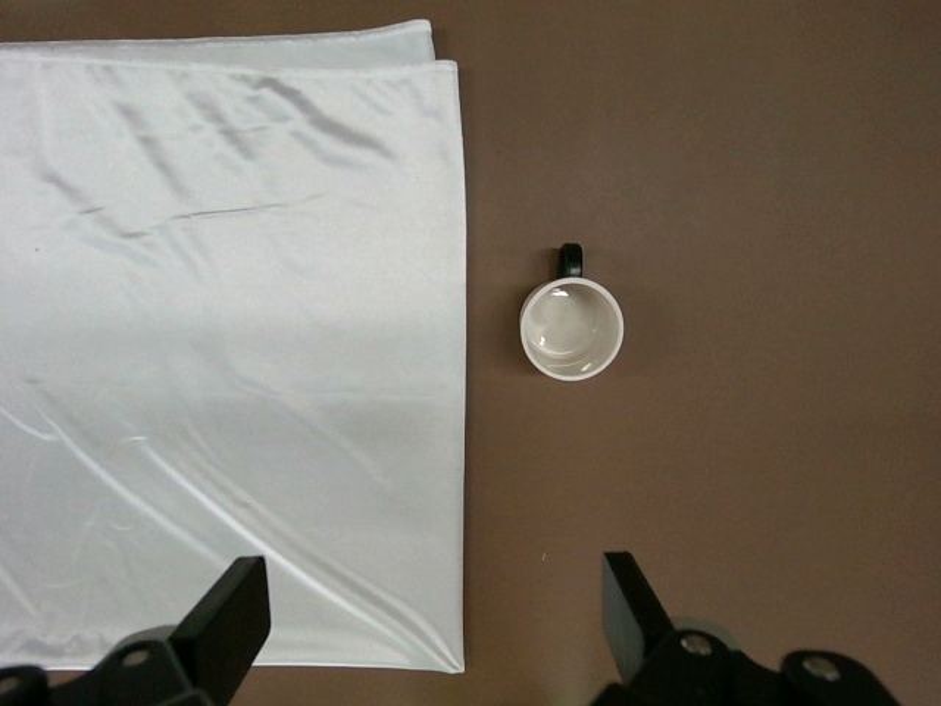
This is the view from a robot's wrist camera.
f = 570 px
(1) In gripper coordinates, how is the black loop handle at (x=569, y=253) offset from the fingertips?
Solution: 10.7 centimetres right, 11.2 centimetres up, 39.9 centimetres forward.
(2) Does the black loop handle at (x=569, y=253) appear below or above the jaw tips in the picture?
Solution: Above.
